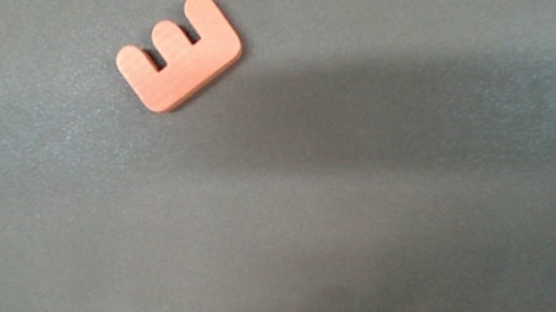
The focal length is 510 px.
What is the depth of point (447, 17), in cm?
13.8
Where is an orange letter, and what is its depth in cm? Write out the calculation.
Position in the image: (181, 59)
Opposite edges: (132, 90), (227, 18)
Size in the image = √((227 - 132)² + (90 - 18)²) = 119 px
Actual size ≈ 3.2 cm
Distance = focal length × actual size / size in the image = 510 × 3.2 / 119 = 13.7 cm
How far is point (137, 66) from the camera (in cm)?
13.9
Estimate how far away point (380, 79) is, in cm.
14.1
